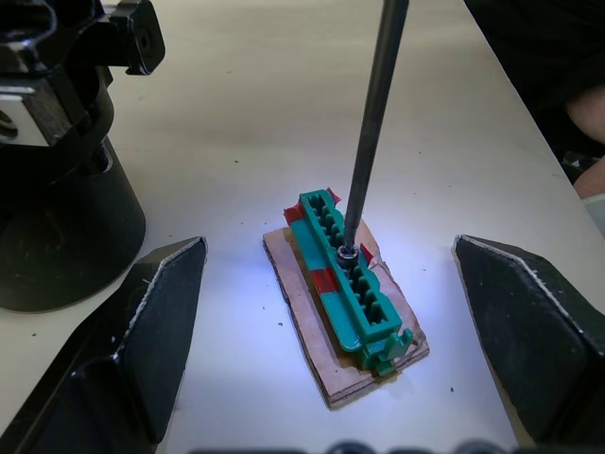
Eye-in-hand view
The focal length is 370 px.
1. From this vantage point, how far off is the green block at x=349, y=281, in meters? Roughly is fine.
0.09 m from the camera.
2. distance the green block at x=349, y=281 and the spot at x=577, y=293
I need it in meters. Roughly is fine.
Around 0.04 m, point to point.
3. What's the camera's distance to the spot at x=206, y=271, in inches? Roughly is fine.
The spot at x=206, y=271 sits about 4 in away.
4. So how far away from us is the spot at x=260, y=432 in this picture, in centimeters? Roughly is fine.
About 8 cm from the camera.
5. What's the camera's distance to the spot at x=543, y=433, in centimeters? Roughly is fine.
It's about 7 cm away.
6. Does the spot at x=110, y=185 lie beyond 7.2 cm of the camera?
yes
